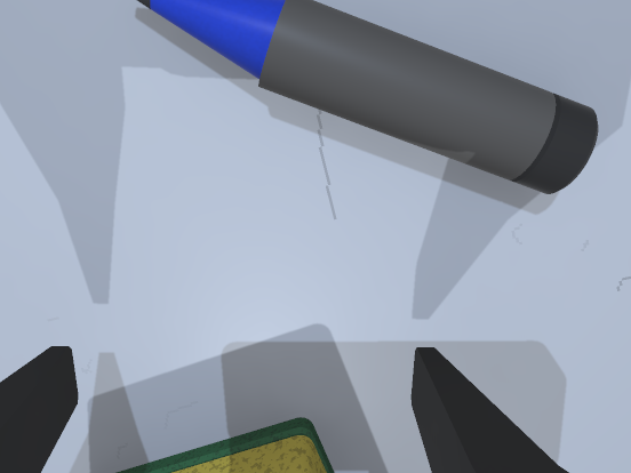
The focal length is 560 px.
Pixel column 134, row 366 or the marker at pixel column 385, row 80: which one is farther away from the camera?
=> Pixel column 134, row 366
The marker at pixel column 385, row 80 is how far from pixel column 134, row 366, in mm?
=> 93 millimetres
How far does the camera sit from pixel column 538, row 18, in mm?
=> 114 millimetres
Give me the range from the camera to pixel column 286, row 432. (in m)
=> 0.139 metres
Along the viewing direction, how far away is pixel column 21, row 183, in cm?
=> 12.5 centimetres
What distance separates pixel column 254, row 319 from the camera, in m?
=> 0.135 metres
